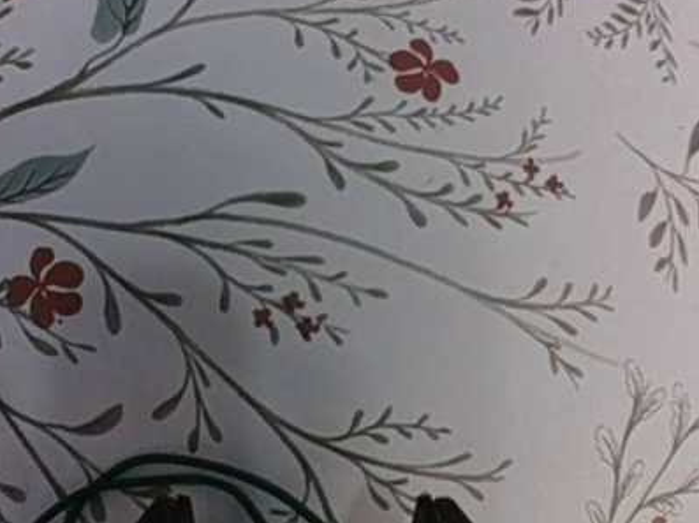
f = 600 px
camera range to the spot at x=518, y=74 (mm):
129
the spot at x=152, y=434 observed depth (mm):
110
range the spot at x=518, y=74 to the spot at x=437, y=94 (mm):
21
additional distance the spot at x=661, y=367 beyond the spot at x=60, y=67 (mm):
21
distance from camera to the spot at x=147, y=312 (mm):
111
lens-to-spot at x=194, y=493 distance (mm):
110
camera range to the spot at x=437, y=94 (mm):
125
